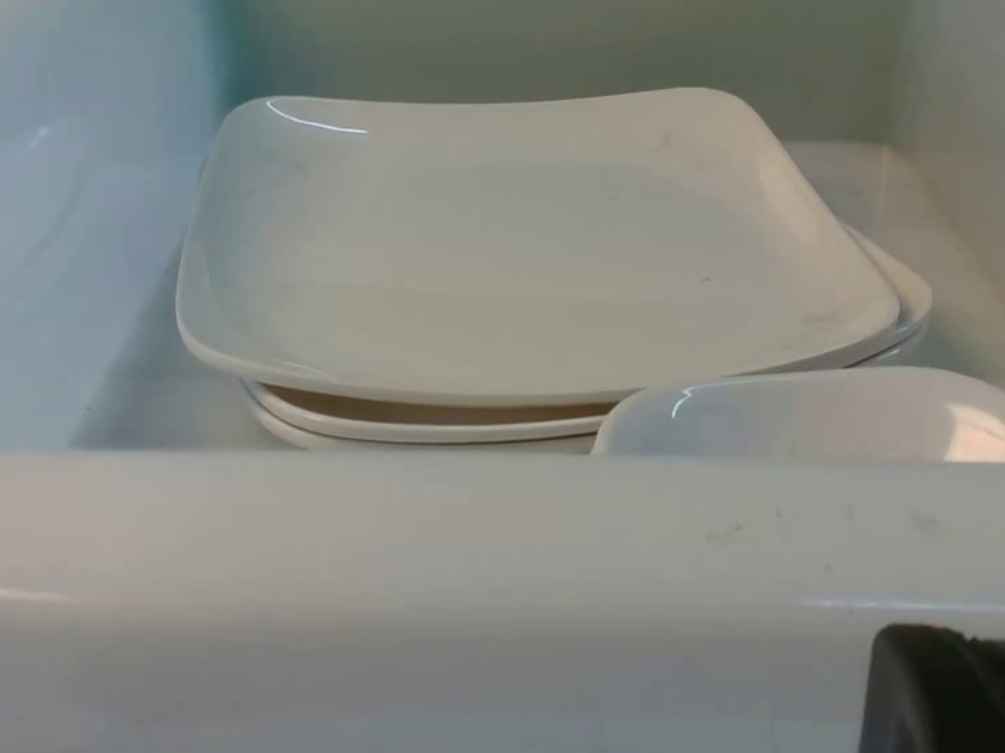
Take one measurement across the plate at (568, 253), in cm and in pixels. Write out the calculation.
Actual size ≈ 23.7 cm
Edges: (182, 256), (854, 242)
Size in the image = √((854 - 182)² + (256 - 242)²) = 672 px
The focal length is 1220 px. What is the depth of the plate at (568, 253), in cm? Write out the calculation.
Depth = focal length · actual size / size in the image = 1220 · 23.7 / 672 = 43.0 cm
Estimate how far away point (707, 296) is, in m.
0.422
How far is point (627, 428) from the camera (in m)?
0.319
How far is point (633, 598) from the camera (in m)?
0.141
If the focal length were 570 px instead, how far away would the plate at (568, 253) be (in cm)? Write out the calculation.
Depth = focal length · actual size / size in the image = 570 · 23.7 / 672 = 20.1 cm
